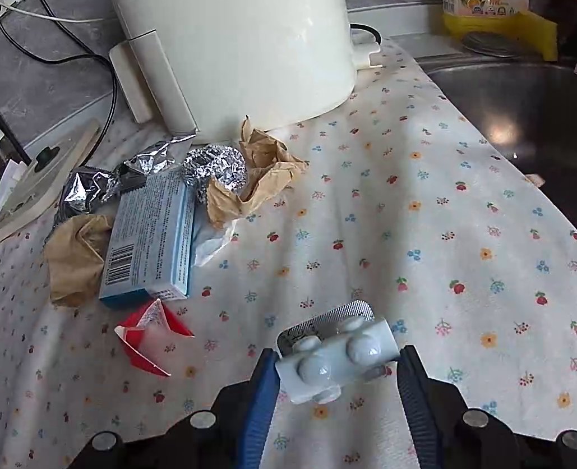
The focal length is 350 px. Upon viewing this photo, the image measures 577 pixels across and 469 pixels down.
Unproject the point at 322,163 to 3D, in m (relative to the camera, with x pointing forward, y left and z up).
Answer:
(0.267, -0.026, 0.056)

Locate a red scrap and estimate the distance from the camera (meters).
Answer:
(137, 355), 0.174 meters

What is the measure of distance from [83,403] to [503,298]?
26.5cm

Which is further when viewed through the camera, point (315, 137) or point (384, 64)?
point (384, 64)

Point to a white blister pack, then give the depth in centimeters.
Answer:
(336, 359), 11.4 centimeters

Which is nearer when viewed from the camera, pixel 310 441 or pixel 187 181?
pixel 310 441

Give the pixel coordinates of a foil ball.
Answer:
[216,168]

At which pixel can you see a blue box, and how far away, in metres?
[151,234], 0.225 metres

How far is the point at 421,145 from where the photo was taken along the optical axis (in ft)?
0.742

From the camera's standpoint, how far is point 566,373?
0.368ft

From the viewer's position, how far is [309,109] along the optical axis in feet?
0.983

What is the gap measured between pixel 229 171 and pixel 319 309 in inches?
4.77

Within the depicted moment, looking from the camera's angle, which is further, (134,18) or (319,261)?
(134,18)

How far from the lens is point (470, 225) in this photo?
0.175 m

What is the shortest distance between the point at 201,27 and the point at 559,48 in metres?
0.451

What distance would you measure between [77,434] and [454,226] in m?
0.273

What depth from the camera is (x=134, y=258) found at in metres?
0.218

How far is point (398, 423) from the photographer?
12.5cm

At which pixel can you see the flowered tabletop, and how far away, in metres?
[448, 230], 0.176 metres

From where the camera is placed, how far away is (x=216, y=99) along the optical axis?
284 mm

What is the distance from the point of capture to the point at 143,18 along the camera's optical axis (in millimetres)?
229

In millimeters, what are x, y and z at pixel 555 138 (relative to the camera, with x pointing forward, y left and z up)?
(381, -384, 154)
